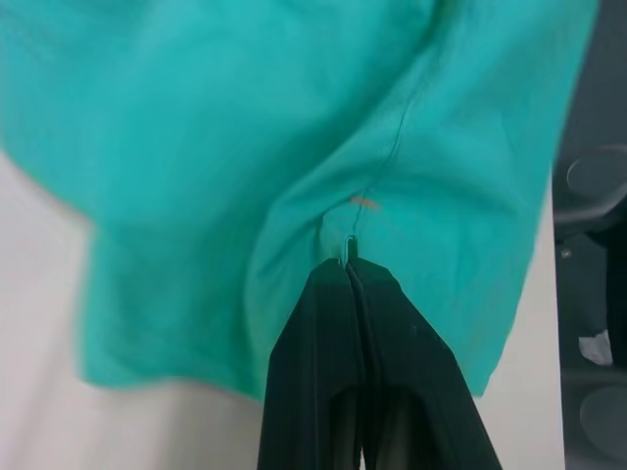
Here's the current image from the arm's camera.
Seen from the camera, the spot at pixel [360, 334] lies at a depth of 6.7 cm.
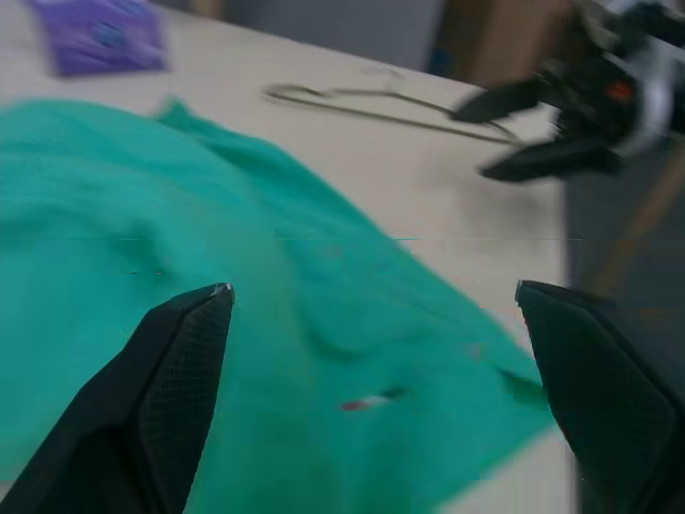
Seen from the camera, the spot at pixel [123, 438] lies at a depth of 5.7 cm.
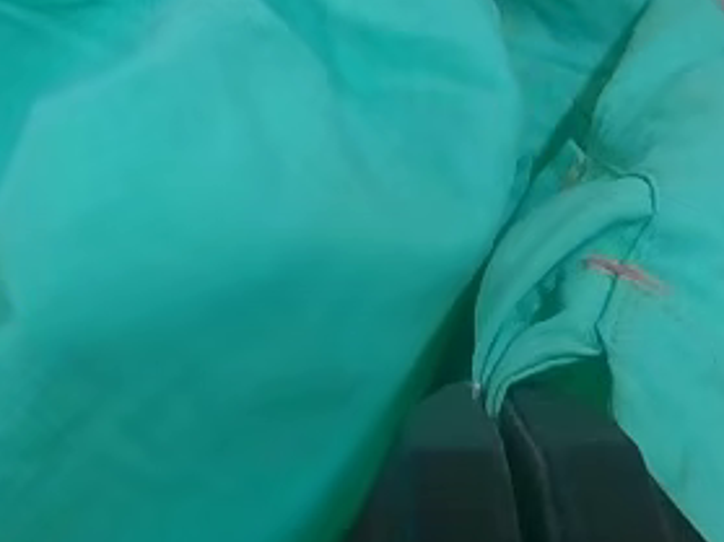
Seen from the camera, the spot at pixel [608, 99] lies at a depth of 17.7 cm.
